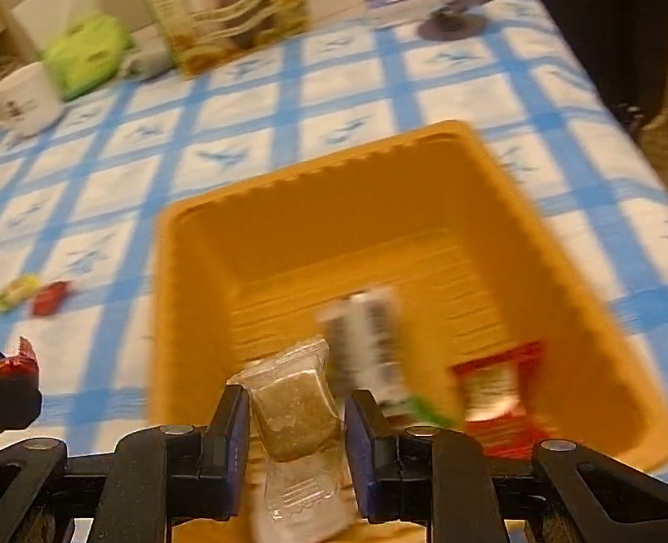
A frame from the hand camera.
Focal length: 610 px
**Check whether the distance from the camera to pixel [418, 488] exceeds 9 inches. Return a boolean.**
false

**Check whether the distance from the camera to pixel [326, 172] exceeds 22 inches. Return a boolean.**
false

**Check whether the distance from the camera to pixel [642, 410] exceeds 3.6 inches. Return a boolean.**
true

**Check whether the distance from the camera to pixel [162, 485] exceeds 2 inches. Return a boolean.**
true

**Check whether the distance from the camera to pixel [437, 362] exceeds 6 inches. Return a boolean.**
true

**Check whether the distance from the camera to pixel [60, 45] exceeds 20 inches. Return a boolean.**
true

